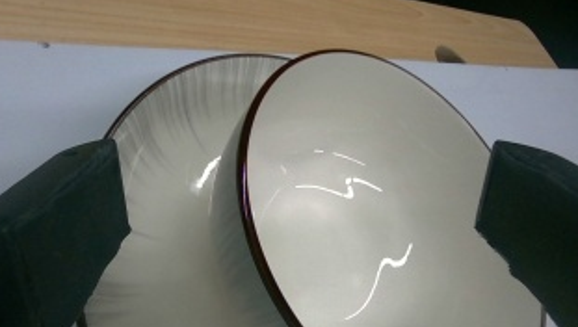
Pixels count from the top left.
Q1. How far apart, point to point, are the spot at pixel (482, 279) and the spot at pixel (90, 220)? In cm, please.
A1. around 13.2 centimetres

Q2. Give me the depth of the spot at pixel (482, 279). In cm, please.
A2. around 14.5 centimetres

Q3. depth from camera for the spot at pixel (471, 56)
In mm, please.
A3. around 424 millimetres

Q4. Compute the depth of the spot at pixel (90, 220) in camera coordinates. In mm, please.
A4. around 76 millimetres

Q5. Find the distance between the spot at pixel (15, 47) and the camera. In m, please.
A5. around 0.164 metres

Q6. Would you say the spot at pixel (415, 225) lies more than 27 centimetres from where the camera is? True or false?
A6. false

